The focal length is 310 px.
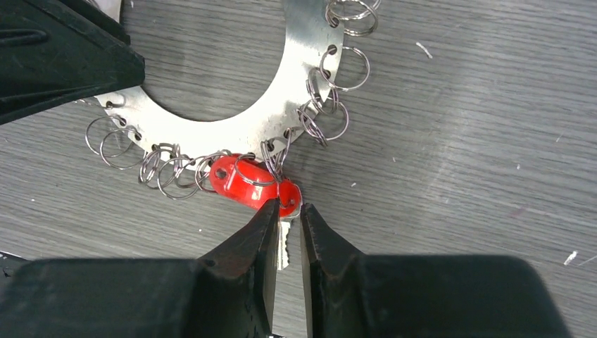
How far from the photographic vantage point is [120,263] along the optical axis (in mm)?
34

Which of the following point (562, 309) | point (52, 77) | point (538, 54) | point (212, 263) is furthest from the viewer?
point (562, 309)

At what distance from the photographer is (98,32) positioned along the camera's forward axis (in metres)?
0.11

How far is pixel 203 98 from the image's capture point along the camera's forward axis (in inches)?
6.23

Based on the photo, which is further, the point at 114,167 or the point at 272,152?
the point at 114,167

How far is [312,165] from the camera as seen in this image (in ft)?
0.52

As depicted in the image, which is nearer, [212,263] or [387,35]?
[212,263]

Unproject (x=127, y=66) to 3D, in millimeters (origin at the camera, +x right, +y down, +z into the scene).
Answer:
(-67, -43, 122)

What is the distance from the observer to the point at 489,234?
0.496 feet

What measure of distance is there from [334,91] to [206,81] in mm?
66

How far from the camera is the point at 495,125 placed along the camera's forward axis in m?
0.14

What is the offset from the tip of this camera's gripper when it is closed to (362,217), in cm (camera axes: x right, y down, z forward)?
(3.8, 0.5, 1.1)

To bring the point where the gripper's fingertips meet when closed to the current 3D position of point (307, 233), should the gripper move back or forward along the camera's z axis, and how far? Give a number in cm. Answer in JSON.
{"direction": "back", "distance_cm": 4.7}

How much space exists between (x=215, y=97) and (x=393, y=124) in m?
0.09

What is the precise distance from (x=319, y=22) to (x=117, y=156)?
134 millimetres

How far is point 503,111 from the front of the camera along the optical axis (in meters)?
0.14

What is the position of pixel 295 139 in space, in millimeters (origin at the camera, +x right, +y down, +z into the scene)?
(0, -17, 155)

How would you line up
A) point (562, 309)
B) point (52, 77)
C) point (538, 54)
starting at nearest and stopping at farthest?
point (52, 77)
point (538, 54)
point (562, 309)

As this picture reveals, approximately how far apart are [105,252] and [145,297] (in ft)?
0.66

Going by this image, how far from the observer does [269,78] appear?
150 mm

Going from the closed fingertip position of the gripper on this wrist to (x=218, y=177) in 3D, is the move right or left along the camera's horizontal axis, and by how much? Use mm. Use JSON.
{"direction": "left", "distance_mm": 37}

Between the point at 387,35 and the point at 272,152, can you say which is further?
the point at 272,152

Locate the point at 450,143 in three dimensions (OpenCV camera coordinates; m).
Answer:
(0.074, -0.014, 0.144)

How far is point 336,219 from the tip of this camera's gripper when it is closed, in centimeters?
3.0

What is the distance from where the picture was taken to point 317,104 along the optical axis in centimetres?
14.9

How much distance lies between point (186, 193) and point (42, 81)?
0.282ft

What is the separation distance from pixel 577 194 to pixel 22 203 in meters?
0.32
